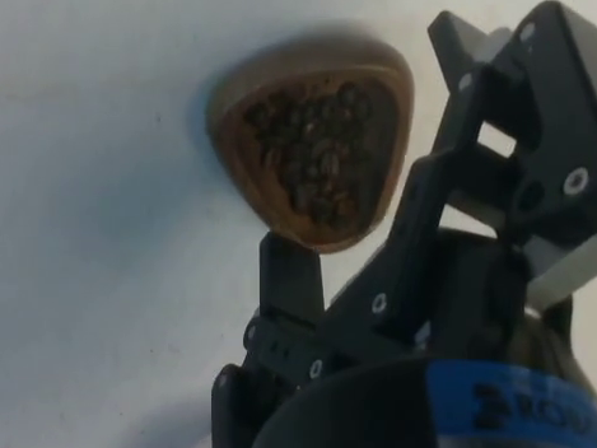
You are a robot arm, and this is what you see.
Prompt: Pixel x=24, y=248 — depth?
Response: About 32 centimeters.

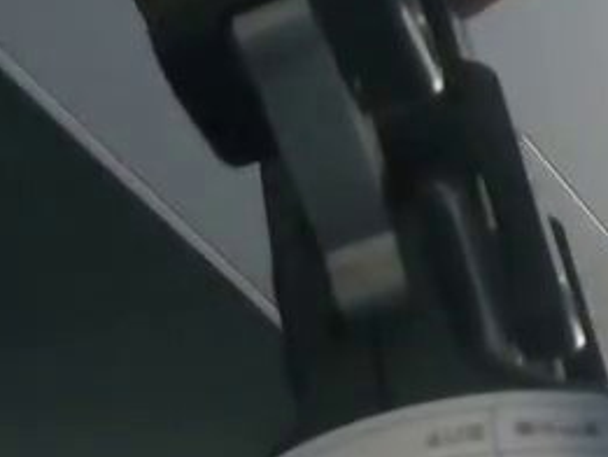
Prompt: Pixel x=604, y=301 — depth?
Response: About 166 centimeters.

